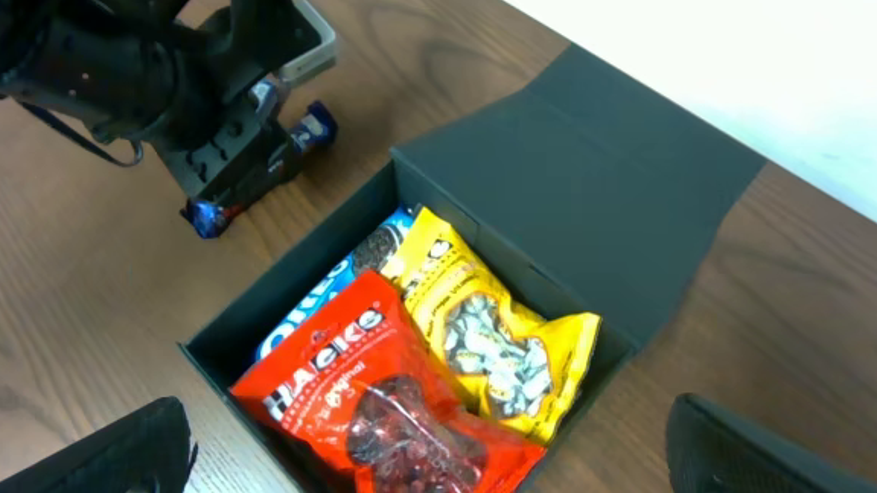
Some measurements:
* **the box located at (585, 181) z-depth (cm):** 37.2
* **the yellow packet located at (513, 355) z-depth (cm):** 30.5
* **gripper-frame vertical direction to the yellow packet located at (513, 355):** down
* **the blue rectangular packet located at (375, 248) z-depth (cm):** 34.5
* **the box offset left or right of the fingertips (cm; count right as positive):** +12.2
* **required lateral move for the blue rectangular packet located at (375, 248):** left
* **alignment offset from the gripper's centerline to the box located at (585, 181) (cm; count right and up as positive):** +12.2, -3.4
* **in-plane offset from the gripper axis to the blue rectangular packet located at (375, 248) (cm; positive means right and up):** -3.3, -6.9
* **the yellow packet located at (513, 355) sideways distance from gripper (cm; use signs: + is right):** +5.7
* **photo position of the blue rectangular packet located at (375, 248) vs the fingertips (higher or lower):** higher
